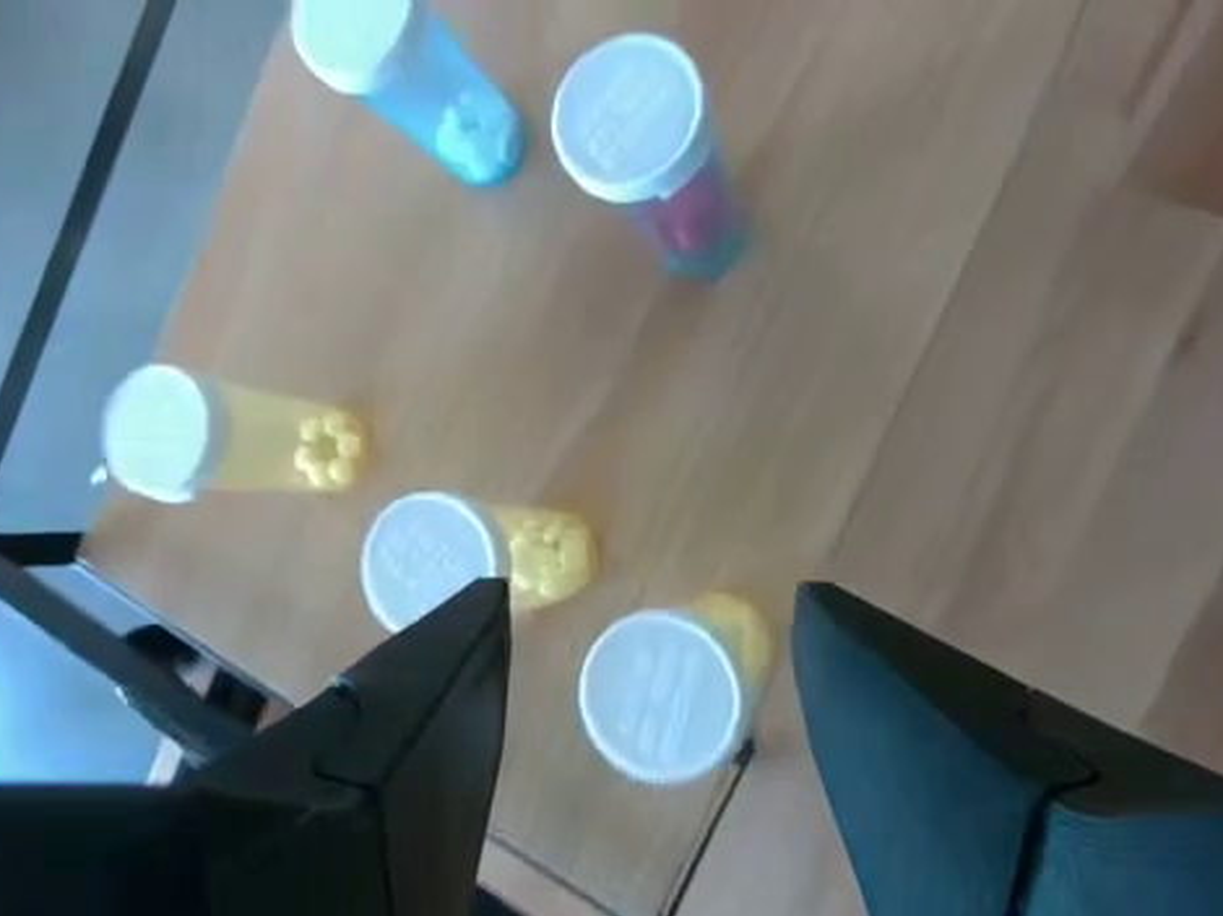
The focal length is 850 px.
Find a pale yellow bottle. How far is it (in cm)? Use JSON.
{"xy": [662, 690], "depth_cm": 19.8}
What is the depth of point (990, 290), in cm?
31.1
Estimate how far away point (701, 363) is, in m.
0.345
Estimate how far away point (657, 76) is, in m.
0.203
